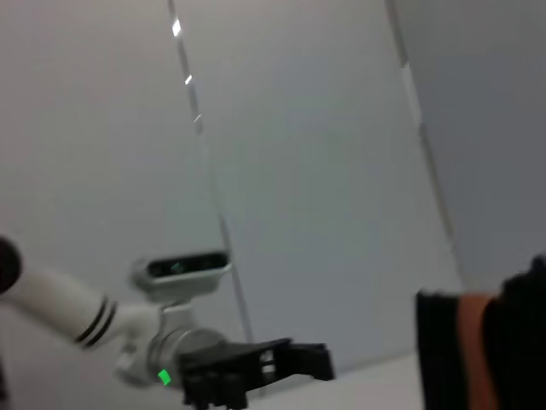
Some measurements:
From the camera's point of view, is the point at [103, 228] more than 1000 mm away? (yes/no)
No.
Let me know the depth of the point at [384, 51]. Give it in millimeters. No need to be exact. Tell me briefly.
About 1008 mm from the camera.
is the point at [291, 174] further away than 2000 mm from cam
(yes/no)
No.
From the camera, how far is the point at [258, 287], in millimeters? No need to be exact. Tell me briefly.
912 mm, roughly.
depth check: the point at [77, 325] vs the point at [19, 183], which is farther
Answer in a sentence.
The point at [19, 183], it's more distant.
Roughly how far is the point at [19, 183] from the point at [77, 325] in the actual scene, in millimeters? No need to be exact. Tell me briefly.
Straight line: 405 mm.
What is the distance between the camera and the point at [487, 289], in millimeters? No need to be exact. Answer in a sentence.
The depth is 905 mm.
